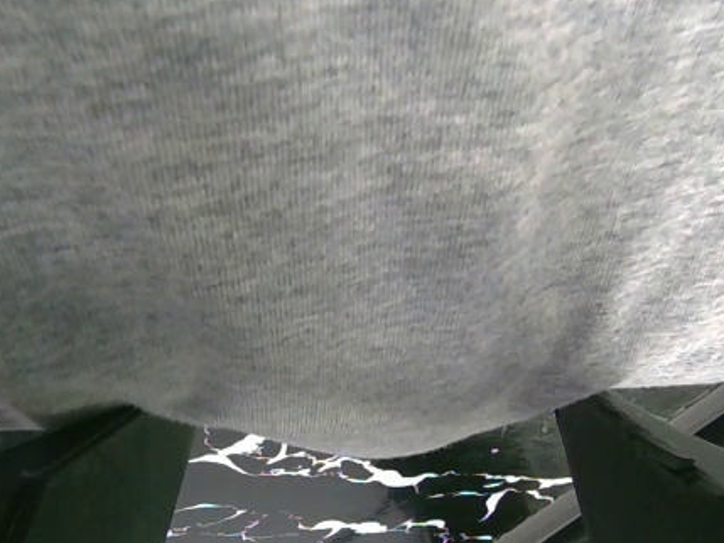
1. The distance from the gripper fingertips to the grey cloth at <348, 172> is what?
I'd put it at 8.0cm.
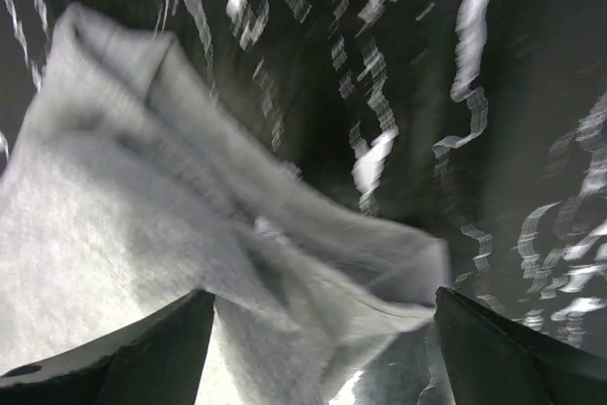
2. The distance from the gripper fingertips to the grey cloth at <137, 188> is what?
I'd put it at 9.2cm.
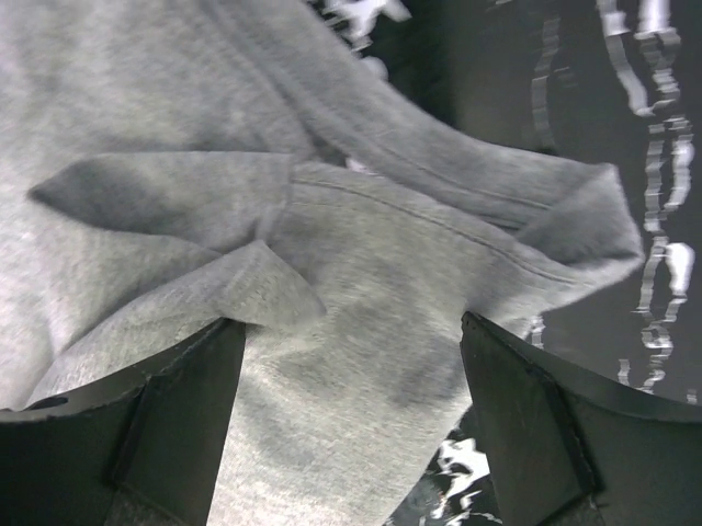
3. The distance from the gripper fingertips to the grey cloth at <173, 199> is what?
I'd put it at 7.0cm.
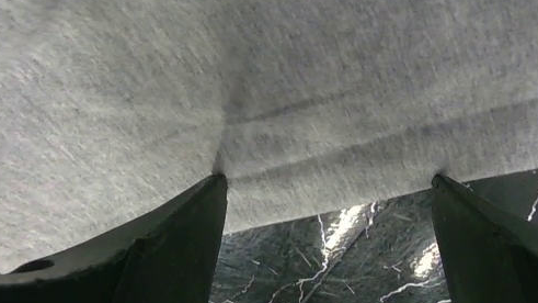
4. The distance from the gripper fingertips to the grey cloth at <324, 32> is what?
I'd put it at 5.7cm.
